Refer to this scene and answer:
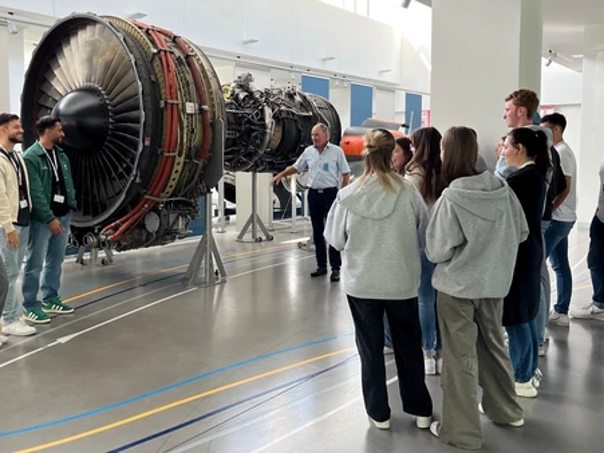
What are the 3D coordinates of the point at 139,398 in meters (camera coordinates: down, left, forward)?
(0.95, 0.89, 3.27)

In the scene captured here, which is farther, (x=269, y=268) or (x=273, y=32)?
(x=273, y=32)

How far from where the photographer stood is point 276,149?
8290 mm

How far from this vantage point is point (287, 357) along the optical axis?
3964 millimetres

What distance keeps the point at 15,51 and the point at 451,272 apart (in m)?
7.08

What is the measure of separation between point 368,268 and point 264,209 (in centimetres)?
820

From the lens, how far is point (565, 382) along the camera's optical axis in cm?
351

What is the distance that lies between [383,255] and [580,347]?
2276 mm

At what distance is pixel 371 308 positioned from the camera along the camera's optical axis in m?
2.72

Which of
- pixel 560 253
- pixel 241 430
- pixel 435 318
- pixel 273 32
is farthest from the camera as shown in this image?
pixel 273 32

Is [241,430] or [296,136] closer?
[241,430]

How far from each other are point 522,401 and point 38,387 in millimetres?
2706

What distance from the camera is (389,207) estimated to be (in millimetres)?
2659

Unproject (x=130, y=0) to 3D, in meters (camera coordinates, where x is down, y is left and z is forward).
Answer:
(-3.34, 2.54, 8.81)

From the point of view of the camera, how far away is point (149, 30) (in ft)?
17.5

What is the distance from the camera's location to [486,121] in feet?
14.7

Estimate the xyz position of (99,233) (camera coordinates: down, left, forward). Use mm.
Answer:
(66, 1816, 5334)

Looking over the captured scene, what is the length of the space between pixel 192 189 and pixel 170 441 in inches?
130

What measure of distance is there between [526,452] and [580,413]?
0.59 metres

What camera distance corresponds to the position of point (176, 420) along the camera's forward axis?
9.81ft

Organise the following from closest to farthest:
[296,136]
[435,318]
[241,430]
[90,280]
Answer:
[241,430], [435,318], [90,280], [296,136]

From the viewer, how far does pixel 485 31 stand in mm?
4461
